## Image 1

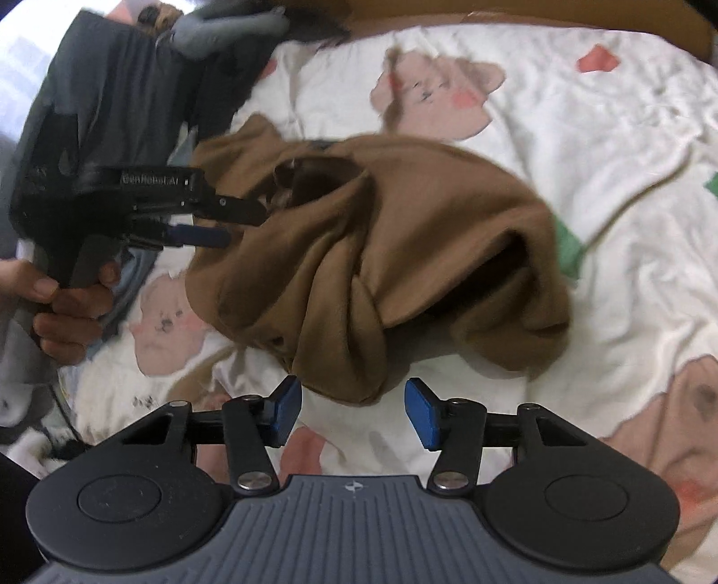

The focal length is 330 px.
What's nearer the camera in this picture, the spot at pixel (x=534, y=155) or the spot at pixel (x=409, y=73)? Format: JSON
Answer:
{"estimate": "spot at pixel (x=534, y=155)"}
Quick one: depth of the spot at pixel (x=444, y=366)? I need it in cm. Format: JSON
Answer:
{"estimate_cm": 24.0}
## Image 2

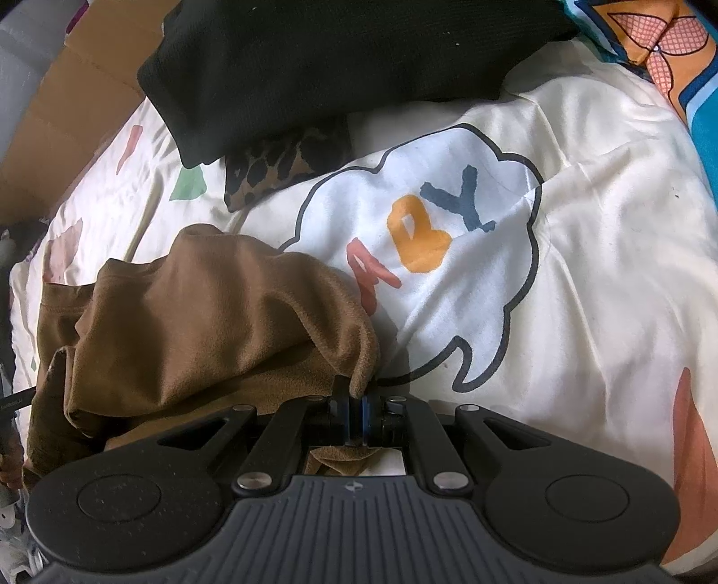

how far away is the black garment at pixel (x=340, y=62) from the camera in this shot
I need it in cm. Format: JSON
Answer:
{"estimate_cm": 15.4}
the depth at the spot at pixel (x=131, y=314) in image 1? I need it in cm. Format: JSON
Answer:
{"estimate_cm": 49.4}
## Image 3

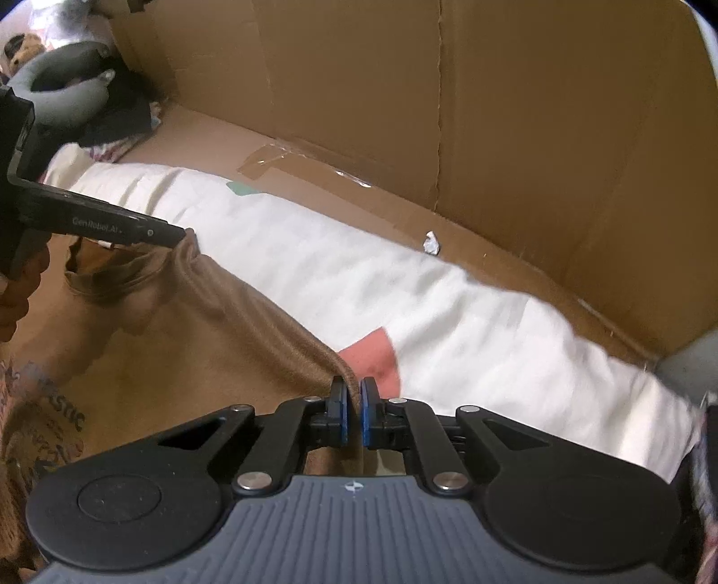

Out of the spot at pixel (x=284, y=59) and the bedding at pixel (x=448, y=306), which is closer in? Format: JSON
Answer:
{"estimate": "bedding at pixel (x=448, y=306)"}
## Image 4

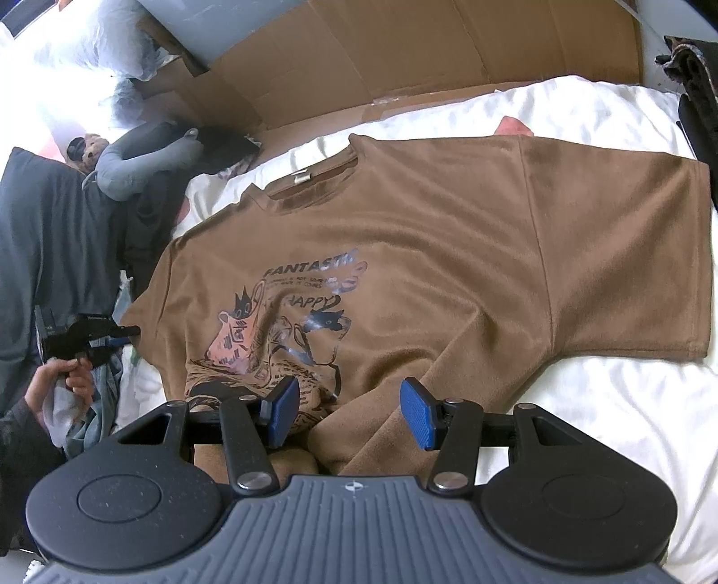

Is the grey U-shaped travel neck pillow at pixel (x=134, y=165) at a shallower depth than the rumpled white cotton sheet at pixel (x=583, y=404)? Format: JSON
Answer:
{"estimate": false}
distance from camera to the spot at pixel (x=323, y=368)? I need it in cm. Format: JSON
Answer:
{"estimate_cm": 30.5}
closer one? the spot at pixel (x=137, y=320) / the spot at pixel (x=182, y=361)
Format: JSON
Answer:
{"estimate": "spot at pixel (x=182, y=361)"}
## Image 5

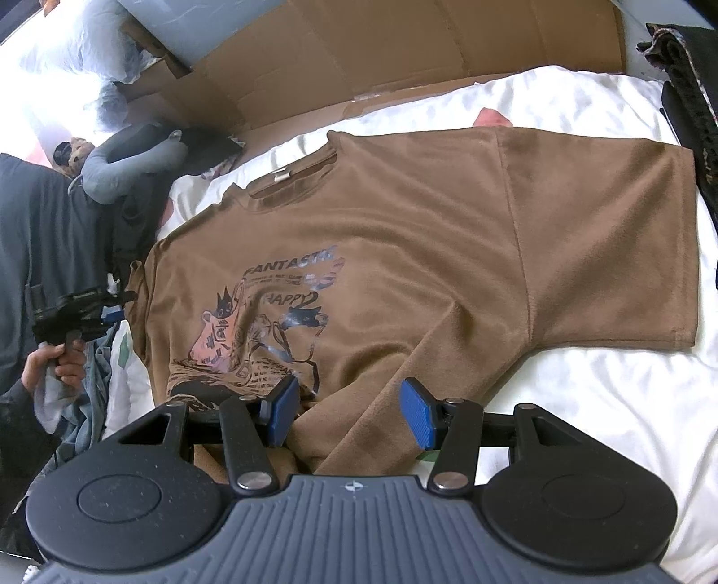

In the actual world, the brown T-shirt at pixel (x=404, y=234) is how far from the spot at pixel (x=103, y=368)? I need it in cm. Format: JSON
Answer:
{"estimate_cm": 63.6}
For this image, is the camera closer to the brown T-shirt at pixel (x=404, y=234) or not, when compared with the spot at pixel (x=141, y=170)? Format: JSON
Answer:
{"estimate": true}
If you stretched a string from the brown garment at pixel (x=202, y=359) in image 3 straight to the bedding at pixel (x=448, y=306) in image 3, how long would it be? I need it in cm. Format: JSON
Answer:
{"estimate_cm": 15.3}
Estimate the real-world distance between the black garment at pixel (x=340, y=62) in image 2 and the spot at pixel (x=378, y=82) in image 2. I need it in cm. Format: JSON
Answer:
{"estimate_cm": 2.5}
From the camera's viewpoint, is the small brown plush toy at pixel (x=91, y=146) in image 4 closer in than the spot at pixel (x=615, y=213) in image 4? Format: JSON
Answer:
{"estimate": false}
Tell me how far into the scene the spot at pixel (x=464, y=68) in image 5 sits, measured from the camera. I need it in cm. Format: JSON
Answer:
{"estimate_cm": 37.8}
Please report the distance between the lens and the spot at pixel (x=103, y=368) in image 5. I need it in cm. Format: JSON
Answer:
{"estimate_cm": 53.5}
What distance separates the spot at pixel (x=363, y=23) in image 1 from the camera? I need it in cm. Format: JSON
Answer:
{"estimate_cm": 57.3}
